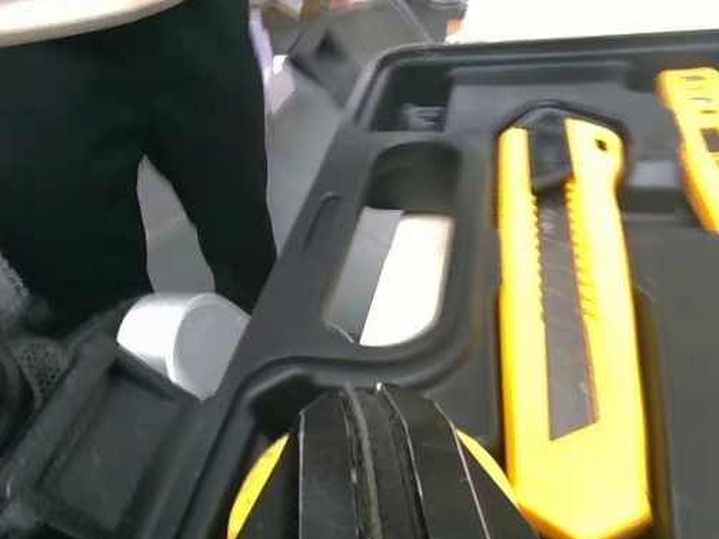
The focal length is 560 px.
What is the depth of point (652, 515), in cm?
9.7
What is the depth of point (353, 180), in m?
0.157
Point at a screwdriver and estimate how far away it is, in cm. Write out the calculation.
Pixel: (568, 328)
Edge pixels: (500, 335), (634, 327)
Apparent span = √((634 − 500)² + (335 − 327)²) = 134 px
Actual span ≈ 2.8 cm
Depth = focal length × actual span / apparent span = 560 × 2.8 / 134 = 11.7 cm
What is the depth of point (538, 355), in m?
0.121
